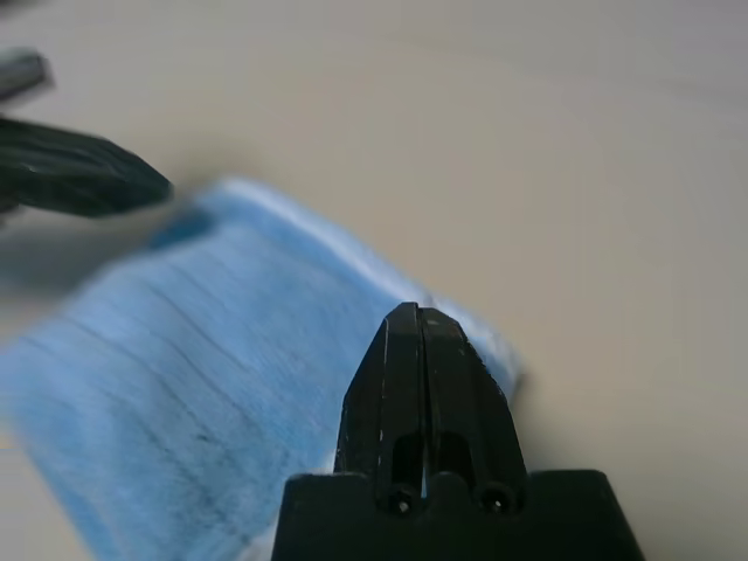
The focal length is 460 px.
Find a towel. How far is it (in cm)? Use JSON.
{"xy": [167, 402], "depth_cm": 15.2}
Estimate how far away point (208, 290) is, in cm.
18.0
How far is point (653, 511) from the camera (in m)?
0.138
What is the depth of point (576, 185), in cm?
23.9
